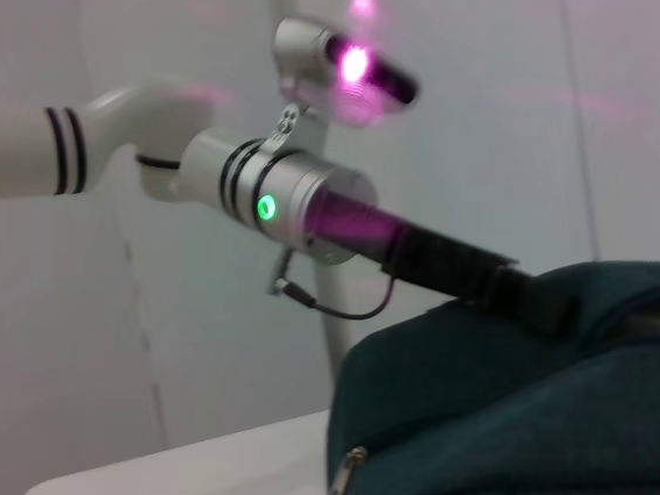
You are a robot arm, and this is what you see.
Let me know whether the point at (617, 71) is farther from the camera than 30 centimeters. Return a boolean.

True

camera to the point at (58, 358) distance pls

Roughly 113.4 centimeters.

The point at (33, 354) is how far from the camera?

Roughly 112.2 centimeters.

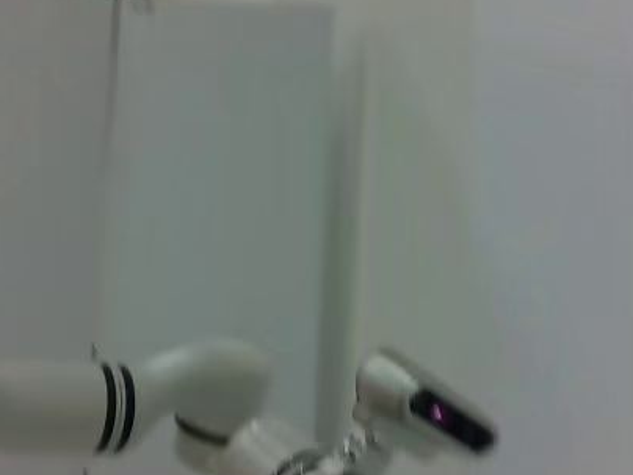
Let me know whether the point at (514, 13) is farther from the camera than 200 centimeters. Return a boolean.

False

camera to the point at (538, 63) distance pls

Roughly 94.0 centimeters.

The point at (339, 112) is how far from the camera?

Roughly 139.1 centimeters.

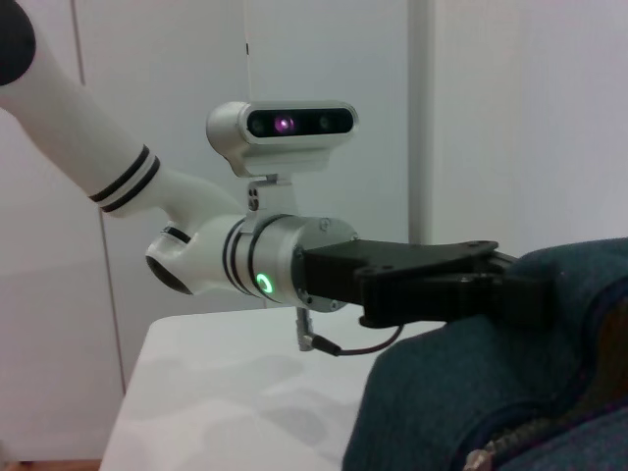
Let me know whether the point at (98, 76) is farther from the camera than 200 centimeters. Return a boolean.

False

camera to the point at (427, 58) distance pls

Roughly 109.1 centimeters.

The point at (367, 47) is how far from the camera?

Roughly 106.1 centimeters.

